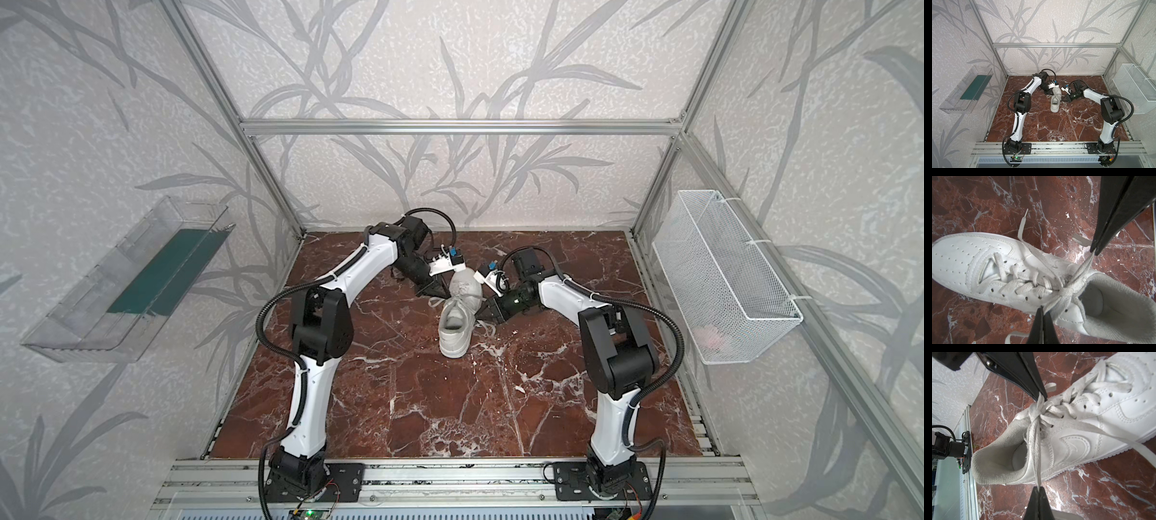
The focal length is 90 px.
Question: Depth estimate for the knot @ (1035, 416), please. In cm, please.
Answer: 9.1 centimetres

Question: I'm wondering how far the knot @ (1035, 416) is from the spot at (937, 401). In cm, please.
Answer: 74.6 centimetres

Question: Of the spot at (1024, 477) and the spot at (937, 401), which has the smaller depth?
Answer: the spot at (1024, 477)

